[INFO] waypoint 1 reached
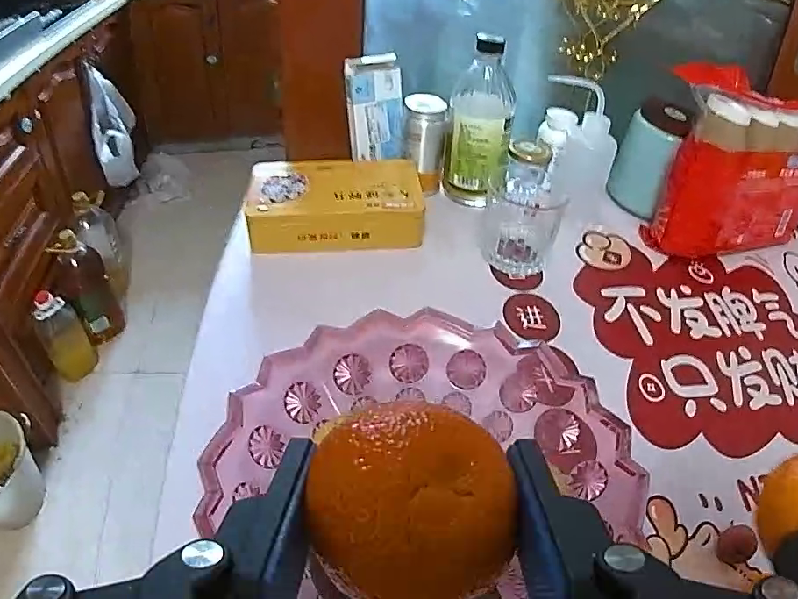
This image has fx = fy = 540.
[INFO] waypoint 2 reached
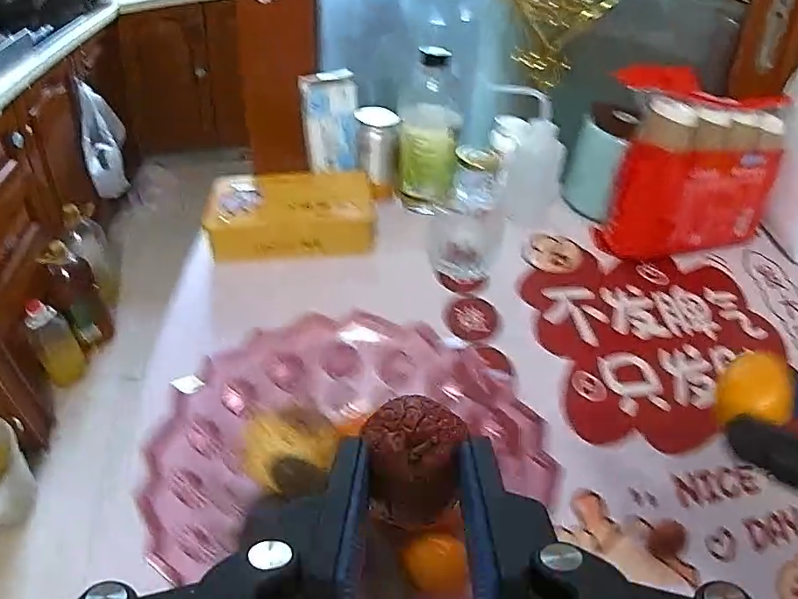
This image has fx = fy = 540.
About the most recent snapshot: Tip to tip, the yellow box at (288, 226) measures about 8 inches.
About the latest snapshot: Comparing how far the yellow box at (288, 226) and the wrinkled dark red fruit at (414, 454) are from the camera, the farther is the yellow box.
